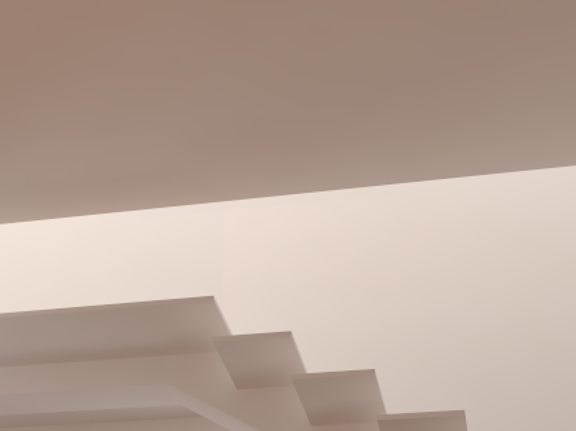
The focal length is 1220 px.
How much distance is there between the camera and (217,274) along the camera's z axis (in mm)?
6034

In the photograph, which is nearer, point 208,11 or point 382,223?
point 208,11

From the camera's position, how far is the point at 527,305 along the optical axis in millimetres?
5666

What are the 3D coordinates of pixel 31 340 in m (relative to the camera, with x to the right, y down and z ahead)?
(-1.06, 0.52, 4.97)

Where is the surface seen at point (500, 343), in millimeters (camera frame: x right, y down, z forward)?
(945, 574, 5591)

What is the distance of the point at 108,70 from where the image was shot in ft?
13.3

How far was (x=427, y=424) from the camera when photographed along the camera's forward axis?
433 cm

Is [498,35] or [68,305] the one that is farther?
[68,305]

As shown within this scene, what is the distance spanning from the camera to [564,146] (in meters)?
4.48

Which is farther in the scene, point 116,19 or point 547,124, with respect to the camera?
point 547,124

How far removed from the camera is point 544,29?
393cm

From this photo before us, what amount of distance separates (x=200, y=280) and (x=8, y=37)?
2.35 meters

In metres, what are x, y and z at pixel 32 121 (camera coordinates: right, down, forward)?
(-0.91, -0.34, 4.31)

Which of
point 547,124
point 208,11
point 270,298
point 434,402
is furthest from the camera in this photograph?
point 270,298

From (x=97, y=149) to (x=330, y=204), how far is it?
1.91 metres

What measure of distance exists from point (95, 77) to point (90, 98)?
0.12 metres

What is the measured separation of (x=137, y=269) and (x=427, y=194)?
149 centimetres

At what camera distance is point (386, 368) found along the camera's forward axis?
562 centimetres

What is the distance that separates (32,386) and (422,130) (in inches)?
78.9

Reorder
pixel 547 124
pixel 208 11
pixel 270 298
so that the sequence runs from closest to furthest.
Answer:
1. pixel 208 11
2. pixel 547 124
3. pixel 270 298

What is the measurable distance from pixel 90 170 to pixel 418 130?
123cm

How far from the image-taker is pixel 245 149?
14.7 feet

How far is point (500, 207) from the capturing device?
19.5 feet
